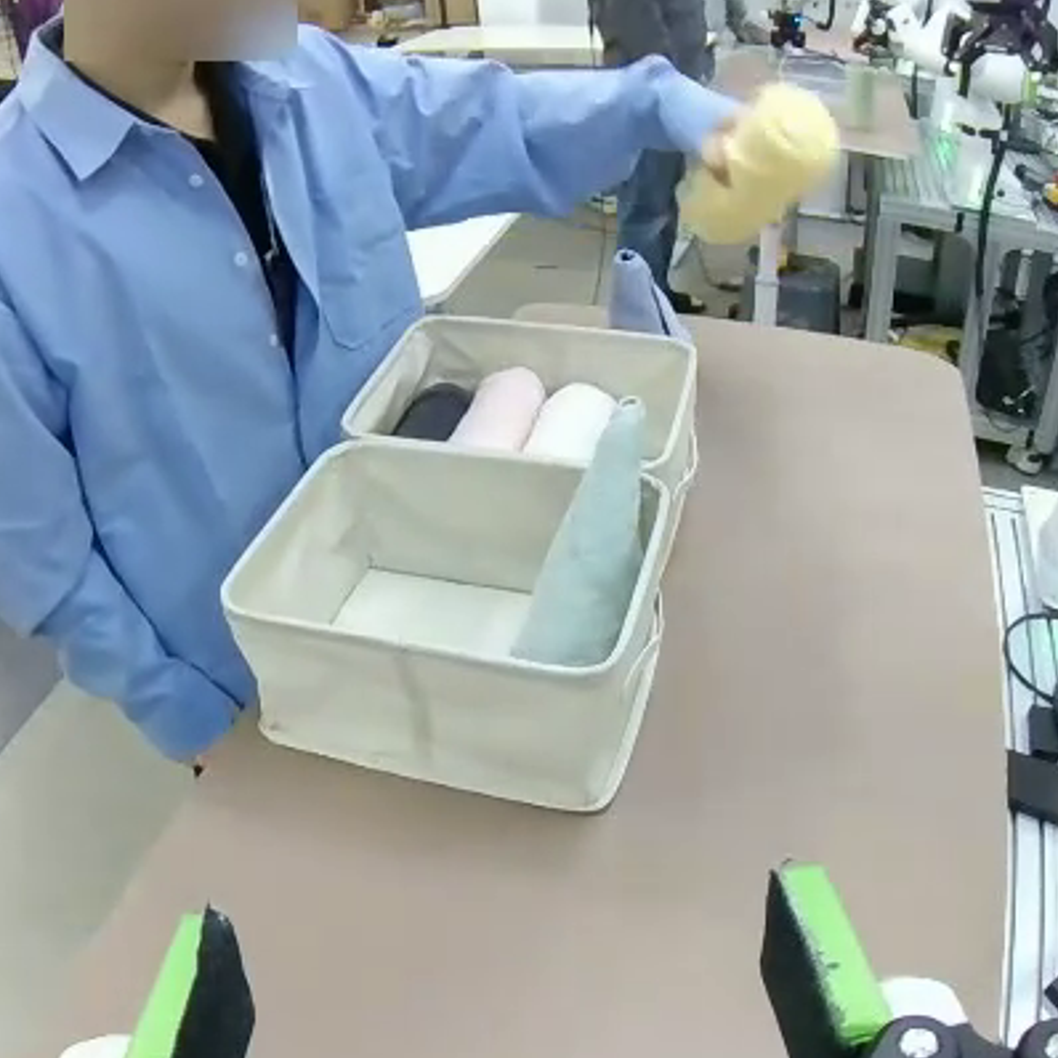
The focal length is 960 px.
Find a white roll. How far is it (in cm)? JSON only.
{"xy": [567, 416], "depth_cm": 86.9}
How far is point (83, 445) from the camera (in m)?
0.650
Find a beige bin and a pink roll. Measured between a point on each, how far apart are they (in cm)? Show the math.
Beige bin: at (378, 602), depth ≈ 83.3 cm
Pink roll: at (506, 402), depth ≈ 87.5 cm
Difference across the image ≈ 22.2 cm
Depth difference = 87.5 - 83.3 = 4.2 cm
Total distance = sqrt(difference across the image^2 + depth difference^2) = sqrt(22.2^2 + 4.2^2) = 22.6 cm
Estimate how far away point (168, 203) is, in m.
0.612
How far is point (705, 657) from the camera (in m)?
0.749
